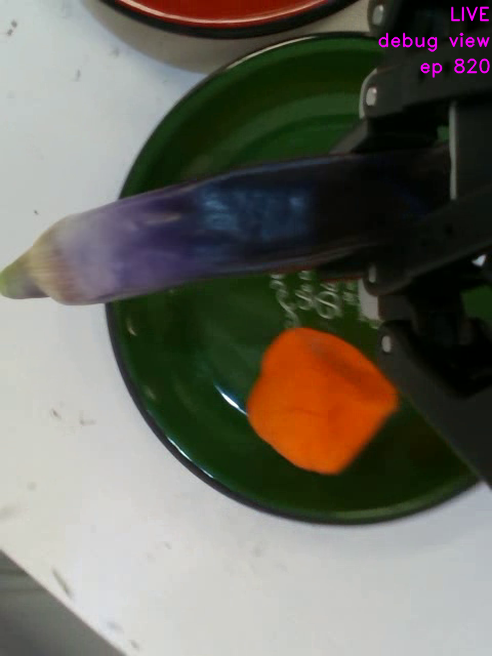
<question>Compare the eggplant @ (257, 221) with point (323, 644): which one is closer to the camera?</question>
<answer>The eggplant @ (257, 221)</answer>
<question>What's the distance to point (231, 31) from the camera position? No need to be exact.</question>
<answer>28 centimeters</answer>
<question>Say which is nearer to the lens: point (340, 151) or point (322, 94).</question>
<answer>Point (340, 151)</answer>
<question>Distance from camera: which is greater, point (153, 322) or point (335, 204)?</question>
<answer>Point (153, 322)</answer>
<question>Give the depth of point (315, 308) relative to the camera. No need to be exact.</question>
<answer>31 centimeters</answer>
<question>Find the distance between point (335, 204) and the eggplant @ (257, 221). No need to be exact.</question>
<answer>2 centimeters</answer>
